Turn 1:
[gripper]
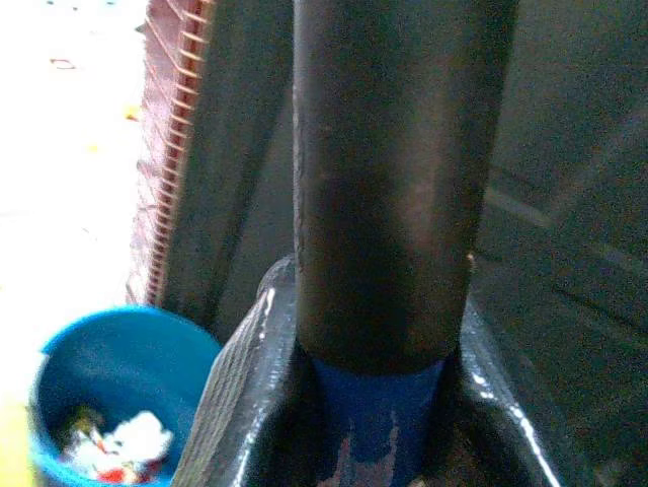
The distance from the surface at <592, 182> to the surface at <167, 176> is 52 centimetres.
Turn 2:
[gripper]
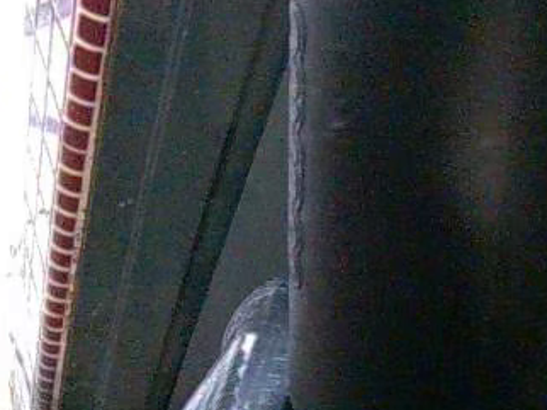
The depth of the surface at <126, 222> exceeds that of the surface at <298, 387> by 45 centimetres.
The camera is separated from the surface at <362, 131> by 6 centimetres.
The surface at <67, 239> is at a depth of 51 centimetres.
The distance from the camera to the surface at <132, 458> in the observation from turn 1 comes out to 69 centimetres.
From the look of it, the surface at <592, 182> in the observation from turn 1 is 46 centimetres from the camera.
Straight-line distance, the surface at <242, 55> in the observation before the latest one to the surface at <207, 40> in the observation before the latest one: 4 centimetres.
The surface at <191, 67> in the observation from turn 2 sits 43 centimetres from the camera.
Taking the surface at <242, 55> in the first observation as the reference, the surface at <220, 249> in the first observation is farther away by 20 centimetres.
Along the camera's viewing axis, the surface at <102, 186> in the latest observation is 48 centimetres out.
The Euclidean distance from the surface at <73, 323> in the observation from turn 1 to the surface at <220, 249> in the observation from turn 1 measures 25 centimetres.
